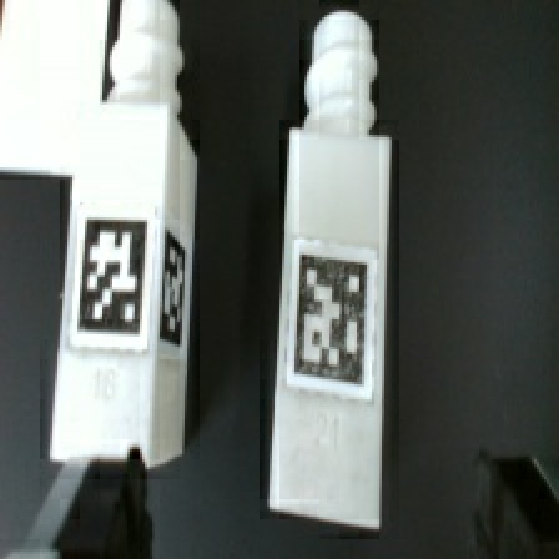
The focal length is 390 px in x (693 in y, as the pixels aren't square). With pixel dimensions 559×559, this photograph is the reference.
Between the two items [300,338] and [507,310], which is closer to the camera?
[300,338]

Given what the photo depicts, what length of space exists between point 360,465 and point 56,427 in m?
0.088

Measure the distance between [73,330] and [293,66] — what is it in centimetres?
9.4

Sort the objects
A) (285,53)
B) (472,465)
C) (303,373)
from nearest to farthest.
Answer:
(303,373)
(472,465)
(285,53)

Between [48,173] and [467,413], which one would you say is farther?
[48,173]

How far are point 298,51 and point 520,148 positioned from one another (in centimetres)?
8.4

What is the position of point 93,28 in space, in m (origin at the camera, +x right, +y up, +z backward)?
(-0.077, 0.056, -0.161)

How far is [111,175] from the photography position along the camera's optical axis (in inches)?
4.86

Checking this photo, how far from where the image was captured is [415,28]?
0.152 meters

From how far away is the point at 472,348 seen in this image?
138 mm

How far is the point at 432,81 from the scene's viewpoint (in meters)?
0.149

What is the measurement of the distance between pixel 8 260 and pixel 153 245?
76 mm

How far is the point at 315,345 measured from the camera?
113 mm

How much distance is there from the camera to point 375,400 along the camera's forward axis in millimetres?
110

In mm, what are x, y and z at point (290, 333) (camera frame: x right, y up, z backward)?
(2, -10, -114)

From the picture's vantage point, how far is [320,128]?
0.406 feet

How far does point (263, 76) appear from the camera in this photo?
0.507 ft

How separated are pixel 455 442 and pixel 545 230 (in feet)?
0.176

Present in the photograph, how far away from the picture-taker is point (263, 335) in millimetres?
144

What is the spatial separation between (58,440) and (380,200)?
0.102 meters

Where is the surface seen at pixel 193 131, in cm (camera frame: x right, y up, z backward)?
(-3.5, 3.2, -15.4)

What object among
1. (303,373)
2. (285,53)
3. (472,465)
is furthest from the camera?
(285,53)

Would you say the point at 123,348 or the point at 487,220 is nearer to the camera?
the point at 123,348
